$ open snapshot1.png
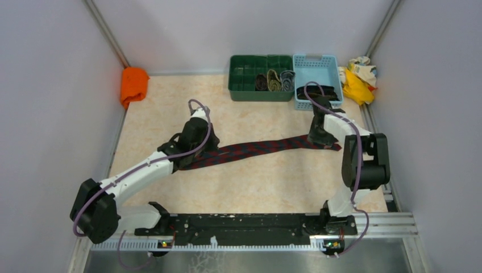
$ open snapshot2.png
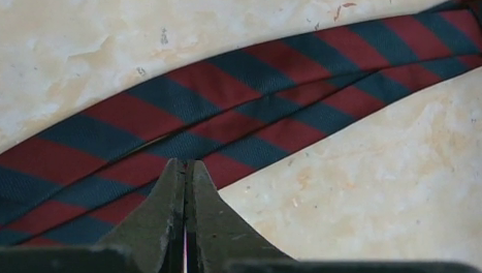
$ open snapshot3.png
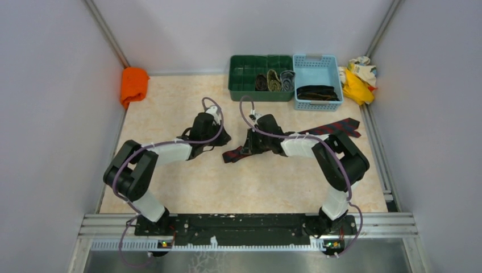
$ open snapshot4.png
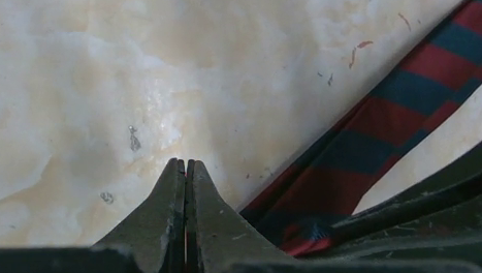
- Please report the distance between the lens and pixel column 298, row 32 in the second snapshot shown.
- Estimated at 11.9 inches.
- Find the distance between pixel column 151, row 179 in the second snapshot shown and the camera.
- That's 10.2 inches.
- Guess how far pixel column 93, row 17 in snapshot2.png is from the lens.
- Pixel column 93, row 17 in snapshot2.png sits about 9.6 inches away.
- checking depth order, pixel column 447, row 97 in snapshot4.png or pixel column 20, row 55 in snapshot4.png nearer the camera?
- Pretty sure it's pixel column 20, row 55 in snapshot4.png.
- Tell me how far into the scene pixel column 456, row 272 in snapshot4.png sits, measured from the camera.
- I'd say 1.4 inches.
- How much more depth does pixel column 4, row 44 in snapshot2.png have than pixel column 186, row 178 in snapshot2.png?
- Close to 3.8 inches.
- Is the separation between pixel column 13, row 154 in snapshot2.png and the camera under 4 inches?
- Nope
